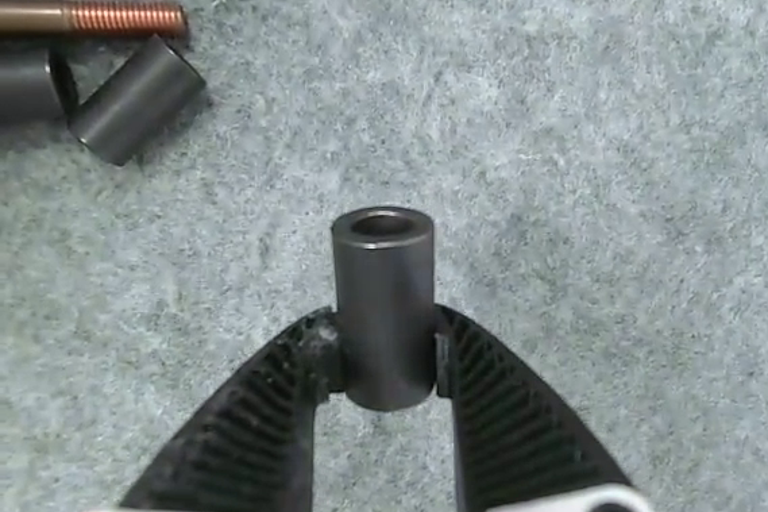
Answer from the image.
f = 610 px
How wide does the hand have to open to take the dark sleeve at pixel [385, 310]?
0.8 in.
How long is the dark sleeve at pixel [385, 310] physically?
1.6 in.
